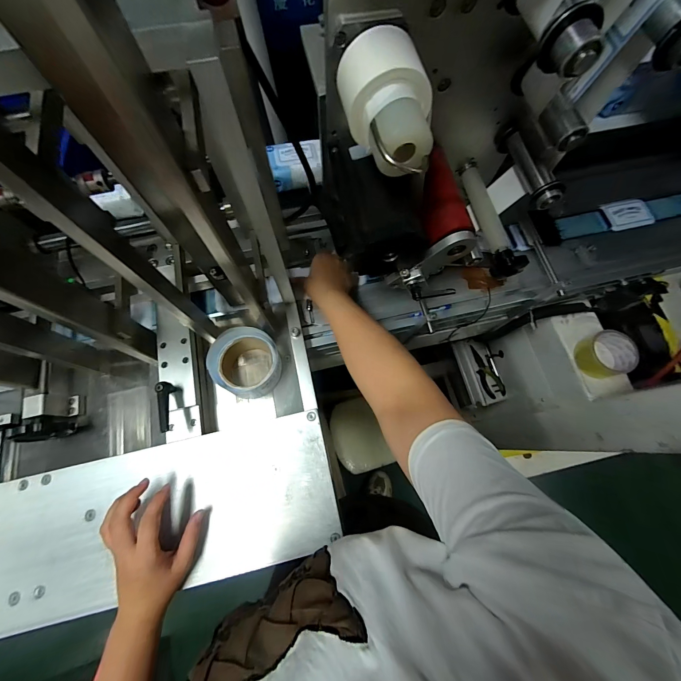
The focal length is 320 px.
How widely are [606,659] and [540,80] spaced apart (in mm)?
445

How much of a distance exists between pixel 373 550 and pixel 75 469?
43.1cm

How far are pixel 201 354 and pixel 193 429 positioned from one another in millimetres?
122

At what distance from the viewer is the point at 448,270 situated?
576 millimetres

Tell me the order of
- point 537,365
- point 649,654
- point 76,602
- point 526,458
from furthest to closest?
point 526,458 → point 537,365 → point 76,602 → point 649,654

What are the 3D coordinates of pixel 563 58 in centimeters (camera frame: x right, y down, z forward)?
(16.6, -21.0, 23.5)

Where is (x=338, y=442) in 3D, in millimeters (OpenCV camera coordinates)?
(-6, 373, 1155)

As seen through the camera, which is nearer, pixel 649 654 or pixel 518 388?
pixel 649 654

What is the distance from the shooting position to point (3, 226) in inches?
15.52

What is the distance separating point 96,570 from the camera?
39.4 cm

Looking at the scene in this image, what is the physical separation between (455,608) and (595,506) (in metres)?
1.72

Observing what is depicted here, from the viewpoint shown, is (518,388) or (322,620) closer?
(322,620)

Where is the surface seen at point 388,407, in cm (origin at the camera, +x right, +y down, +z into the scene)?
(5.5, 7.6, 35.8)

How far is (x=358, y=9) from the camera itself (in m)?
0.28

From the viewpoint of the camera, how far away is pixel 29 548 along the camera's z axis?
0.40 meters

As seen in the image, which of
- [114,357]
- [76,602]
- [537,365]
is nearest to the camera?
[76,602]

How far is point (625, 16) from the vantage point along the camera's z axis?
0.872ft

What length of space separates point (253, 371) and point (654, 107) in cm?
126.7

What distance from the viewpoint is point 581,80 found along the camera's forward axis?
308 mm

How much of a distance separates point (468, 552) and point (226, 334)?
0.42 m

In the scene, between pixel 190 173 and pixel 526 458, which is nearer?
pixel 190 173

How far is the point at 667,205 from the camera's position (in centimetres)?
62.8

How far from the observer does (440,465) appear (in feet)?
0.88
